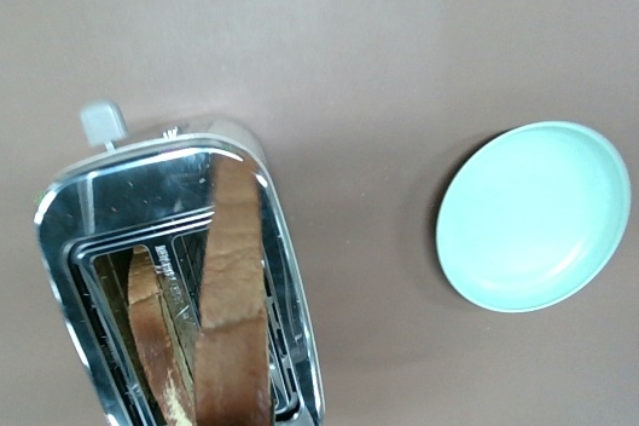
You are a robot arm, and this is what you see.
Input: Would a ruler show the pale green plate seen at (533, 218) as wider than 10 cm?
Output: yes
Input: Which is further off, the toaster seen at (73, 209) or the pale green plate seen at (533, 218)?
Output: pale green plate
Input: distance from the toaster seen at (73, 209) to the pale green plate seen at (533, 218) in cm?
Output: 44.7
